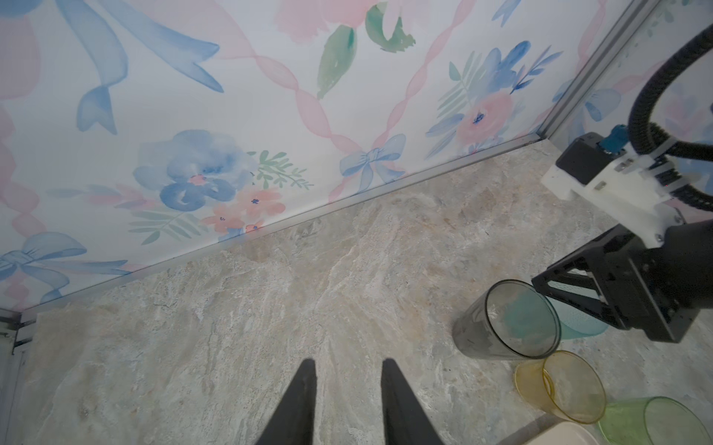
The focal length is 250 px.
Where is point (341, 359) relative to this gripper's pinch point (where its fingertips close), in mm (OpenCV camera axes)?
(-16, 144, 294)

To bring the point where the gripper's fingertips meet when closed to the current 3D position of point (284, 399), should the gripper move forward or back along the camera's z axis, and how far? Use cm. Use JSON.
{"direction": "back", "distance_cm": 2.2}

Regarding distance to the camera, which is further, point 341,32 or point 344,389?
point 344,389

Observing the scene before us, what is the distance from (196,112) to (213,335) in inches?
12.36

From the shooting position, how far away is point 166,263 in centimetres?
46.4

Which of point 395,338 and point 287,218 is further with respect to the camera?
point 287,218

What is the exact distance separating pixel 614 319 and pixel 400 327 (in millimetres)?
262

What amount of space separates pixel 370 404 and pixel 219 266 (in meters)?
0.336

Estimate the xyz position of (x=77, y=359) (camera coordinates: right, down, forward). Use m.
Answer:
(-0.426, 0.193, 0.387)

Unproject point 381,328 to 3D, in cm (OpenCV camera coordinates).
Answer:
(5.0, 15.8, 41.3)

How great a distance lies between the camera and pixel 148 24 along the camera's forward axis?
0.240 meters

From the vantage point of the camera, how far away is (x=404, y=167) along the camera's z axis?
0.571 m

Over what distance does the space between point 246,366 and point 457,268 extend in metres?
0.390

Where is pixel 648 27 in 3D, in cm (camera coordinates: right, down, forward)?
(55.6, -34.9, 46.7)

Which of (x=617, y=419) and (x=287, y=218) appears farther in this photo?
(x=287, y=218)

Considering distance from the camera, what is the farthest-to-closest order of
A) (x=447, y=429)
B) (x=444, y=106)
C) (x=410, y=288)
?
(x=444, y=106), (x=410, y=288), (x=447, y=429)

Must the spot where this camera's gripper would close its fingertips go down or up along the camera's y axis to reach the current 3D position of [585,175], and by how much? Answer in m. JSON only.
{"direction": "up", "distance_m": 0.090}

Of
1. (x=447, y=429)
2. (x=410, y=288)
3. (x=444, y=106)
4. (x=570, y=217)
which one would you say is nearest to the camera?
(x=447, y=429)

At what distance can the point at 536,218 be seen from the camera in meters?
0.522

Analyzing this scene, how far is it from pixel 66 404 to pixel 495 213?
78.2cm

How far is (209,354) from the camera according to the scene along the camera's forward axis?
1.283ft

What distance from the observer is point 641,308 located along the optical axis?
0.185 meters

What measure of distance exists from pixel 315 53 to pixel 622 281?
0.376m

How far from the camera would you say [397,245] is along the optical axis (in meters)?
0.488

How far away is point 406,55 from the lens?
0.370 metres

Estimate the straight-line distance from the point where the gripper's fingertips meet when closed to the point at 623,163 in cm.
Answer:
24.9

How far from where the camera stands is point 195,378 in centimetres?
37.5
